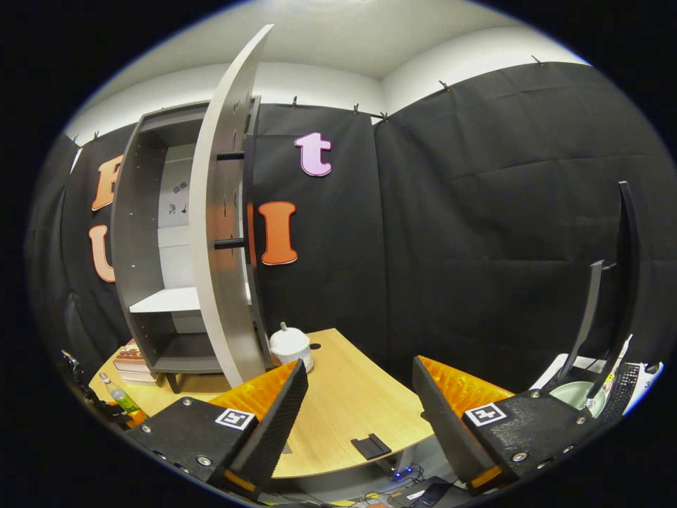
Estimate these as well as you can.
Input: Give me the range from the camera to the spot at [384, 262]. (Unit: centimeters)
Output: 120.9 centimeters
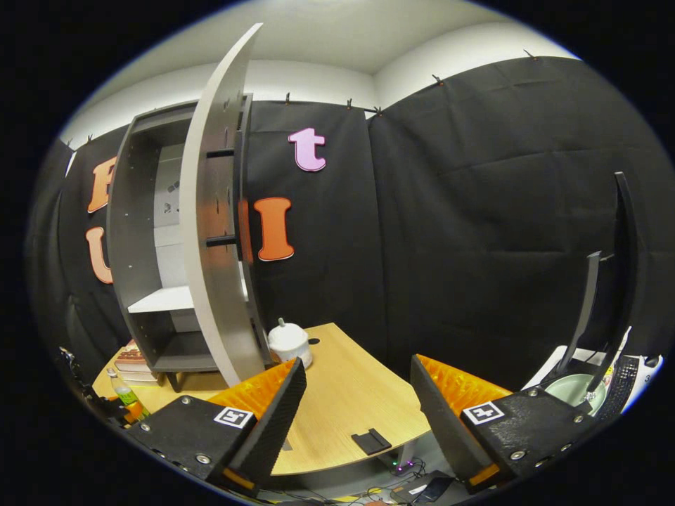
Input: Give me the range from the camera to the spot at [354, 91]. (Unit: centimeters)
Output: 156.8 centimeters
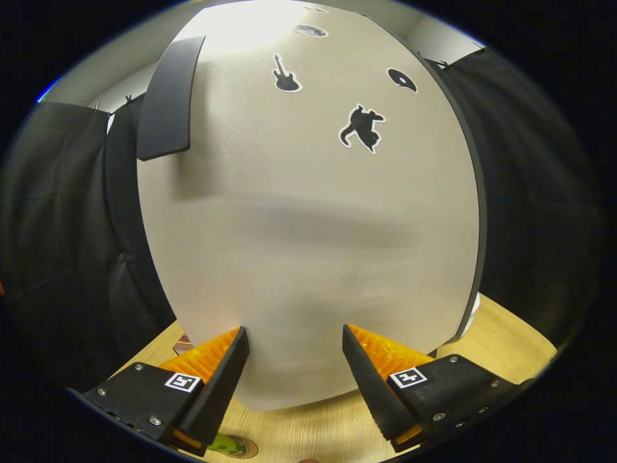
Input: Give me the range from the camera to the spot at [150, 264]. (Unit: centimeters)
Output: 77.3 centimeters
